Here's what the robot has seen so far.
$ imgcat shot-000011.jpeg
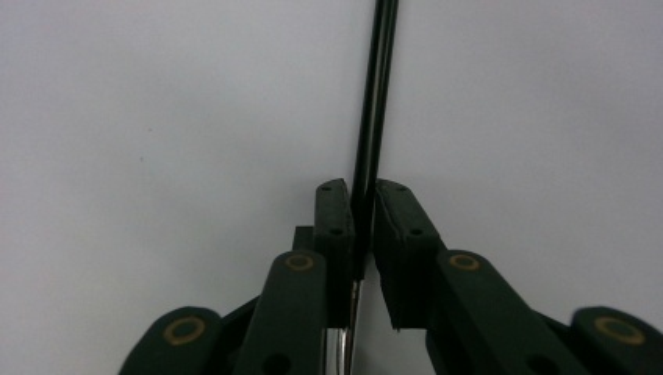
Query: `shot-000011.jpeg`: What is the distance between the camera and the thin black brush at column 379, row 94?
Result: Approx. 10.6 centimetres.
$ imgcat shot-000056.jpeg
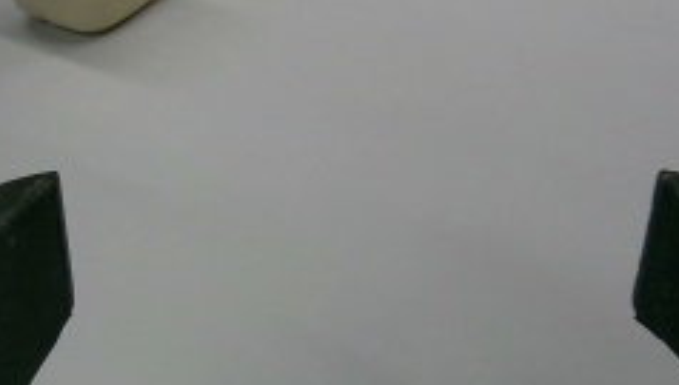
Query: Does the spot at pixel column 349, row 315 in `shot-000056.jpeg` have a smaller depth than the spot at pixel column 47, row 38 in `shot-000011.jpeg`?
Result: No.
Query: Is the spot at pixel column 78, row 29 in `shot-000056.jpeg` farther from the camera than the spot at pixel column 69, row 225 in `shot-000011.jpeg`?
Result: Yes.
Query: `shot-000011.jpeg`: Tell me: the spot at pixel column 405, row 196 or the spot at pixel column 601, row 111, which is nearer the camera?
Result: The spot at pixel column 405, row 196.
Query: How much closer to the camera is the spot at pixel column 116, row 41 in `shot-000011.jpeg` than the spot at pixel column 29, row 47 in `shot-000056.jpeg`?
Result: 23.6 centimetres.
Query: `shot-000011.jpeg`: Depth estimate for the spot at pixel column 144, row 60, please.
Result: Approx. 10.9 centimetres.
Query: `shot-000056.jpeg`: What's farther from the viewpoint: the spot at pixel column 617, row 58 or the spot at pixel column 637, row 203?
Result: The spot at pixel column 617, row 58.
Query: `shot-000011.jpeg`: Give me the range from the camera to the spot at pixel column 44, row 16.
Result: Approx. 11.0 centimetres.
